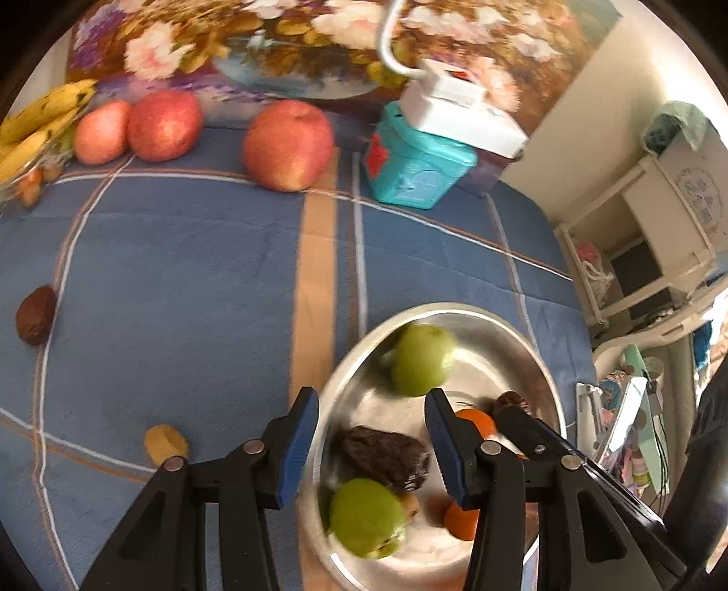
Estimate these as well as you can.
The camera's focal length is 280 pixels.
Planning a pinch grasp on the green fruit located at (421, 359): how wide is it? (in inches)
My estimate is 1.4 inches.
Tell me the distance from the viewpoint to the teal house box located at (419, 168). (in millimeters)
205 millimeters, roughly.
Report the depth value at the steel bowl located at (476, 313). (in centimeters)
It's about 19.4 centimeters away.
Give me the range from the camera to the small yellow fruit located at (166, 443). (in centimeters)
Approximately 10.3 centimeters.
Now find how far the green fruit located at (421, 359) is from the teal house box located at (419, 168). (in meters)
I'd say 0.157 meters.
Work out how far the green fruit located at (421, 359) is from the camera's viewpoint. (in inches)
6.1 inches or so.
